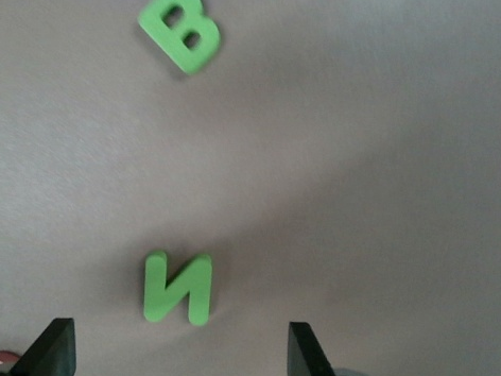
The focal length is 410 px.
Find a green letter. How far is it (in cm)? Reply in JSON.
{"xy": [193, 282], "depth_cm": 18.4}
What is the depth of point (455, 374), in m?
0.197
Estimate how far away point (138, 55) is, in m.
0.175
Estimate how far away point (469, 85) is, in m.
0.175
